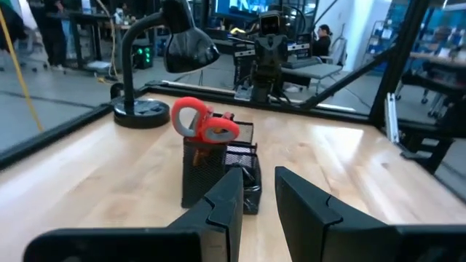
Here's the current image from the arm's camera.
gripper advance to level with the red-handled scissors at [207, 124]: 13.2 centimetres
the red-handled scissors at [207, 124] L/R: left
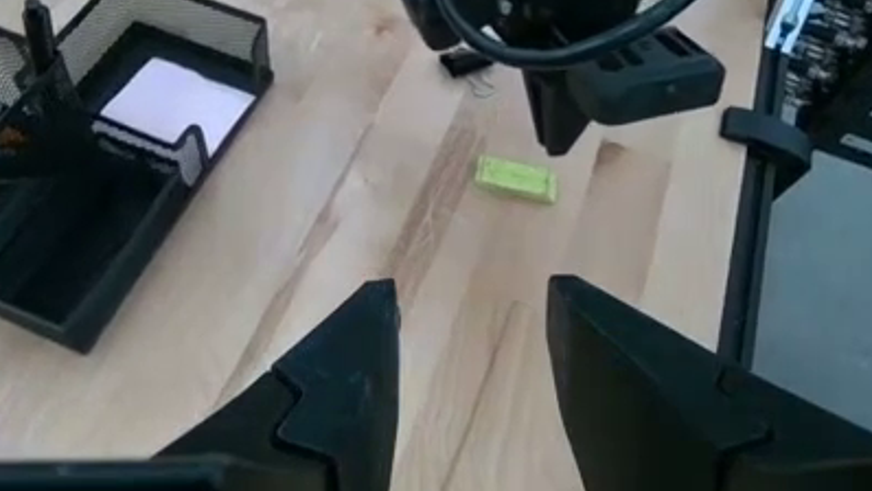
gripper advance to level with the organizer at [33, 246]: 24.5 centimetres
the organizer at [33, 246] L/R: left
